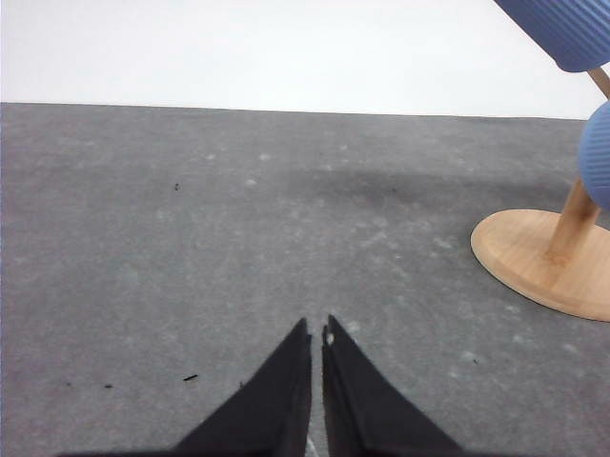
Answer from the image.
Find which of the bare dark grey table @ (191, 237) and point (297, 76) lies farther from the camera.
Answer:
Point (297, 76).
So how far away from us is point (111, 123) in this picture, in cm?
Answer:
~60.2 centimeters.
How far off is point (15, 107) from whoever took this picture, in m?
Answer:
~0.633 meters.
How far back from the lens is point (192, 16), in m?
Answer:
~0.627 meters.
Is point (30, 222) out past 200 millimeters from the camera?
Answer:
Yes.
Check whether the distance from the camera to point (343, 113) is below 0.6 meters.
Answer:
No.
